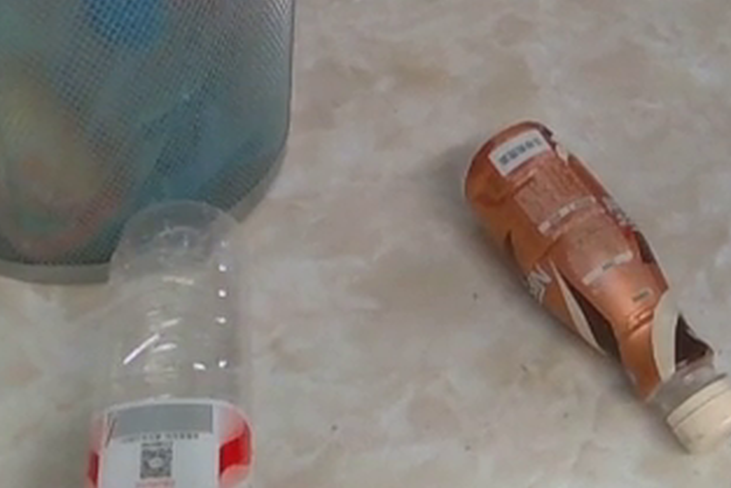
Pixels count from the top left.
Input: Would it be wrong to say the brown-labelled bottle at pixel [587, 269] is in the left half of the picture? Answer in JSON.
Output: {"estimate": "yes"}
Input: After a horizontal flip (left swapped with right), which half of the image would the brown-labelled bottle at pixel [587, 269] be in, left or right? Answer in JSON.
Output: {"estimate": "left"}
